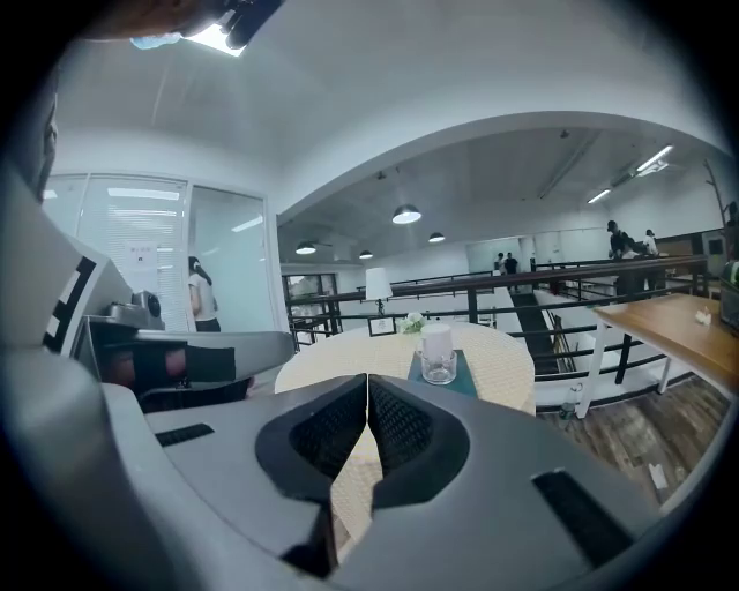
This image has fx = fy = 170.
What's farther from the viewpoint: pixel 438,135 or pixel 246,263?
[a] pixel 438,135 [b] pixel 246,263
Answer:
[b]
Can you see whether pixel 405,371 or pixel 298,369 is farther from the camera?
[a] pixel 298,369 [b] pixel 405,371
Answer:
[a]
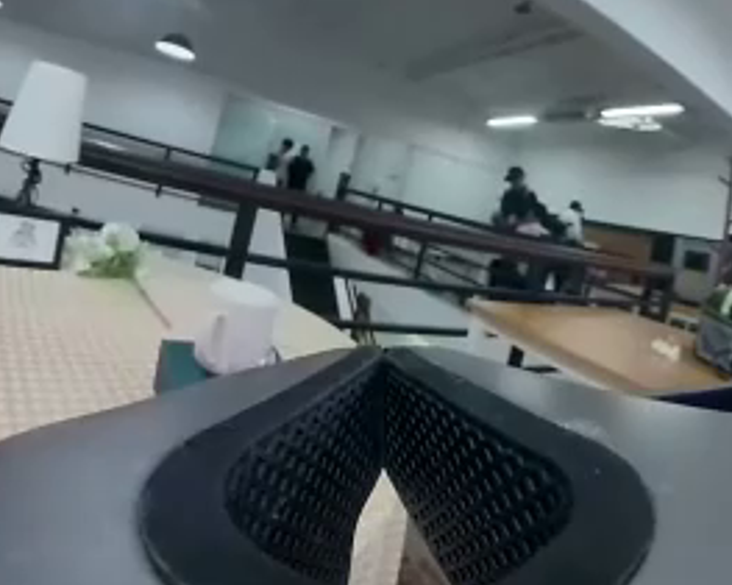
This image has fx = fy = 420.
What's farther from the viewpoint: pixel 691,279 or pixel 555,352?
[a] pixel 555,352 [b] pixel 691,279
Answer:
[b]
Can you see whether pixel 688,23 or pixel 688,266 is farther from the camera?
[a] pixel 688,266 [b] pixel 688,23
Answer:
[a]
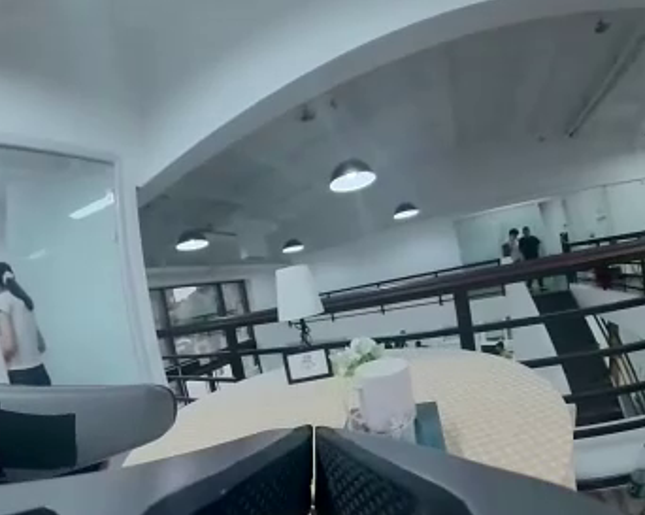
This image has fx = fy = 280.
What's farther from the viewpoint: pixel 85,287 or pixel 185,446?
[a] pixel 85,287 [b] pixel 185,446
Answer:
[a]
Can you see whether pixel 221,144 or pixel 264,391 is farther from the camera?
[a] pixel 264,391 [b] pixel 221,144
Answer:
[b]
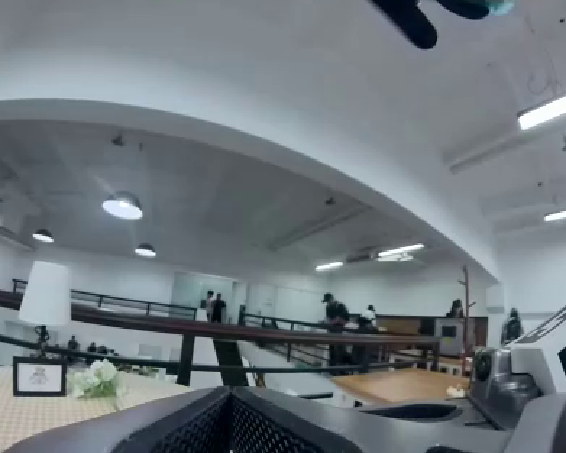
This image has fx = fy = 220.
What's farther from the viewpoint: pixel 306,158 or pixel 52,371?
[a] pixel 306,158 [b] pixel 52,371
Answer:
[a]
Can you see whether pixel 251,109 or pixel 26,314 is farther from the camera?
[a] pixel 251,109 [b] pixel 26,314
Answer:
[a]
